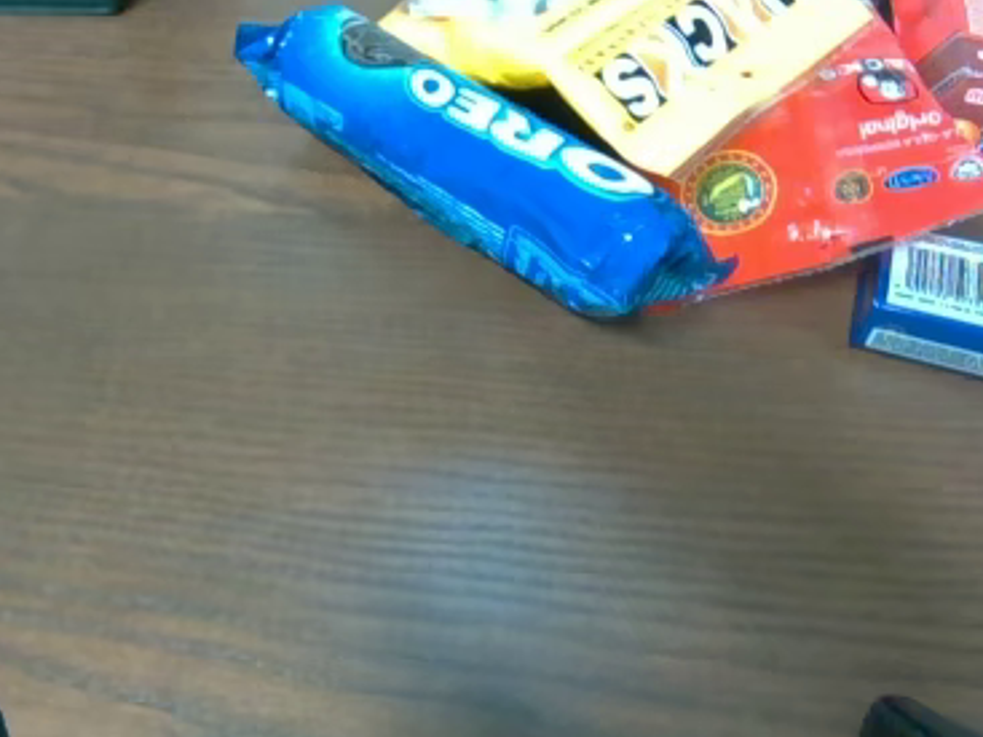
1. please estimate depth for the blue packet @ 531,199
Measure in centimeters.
around 25.4 centimeters
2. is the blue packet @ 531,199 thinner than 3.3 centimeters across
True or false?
false
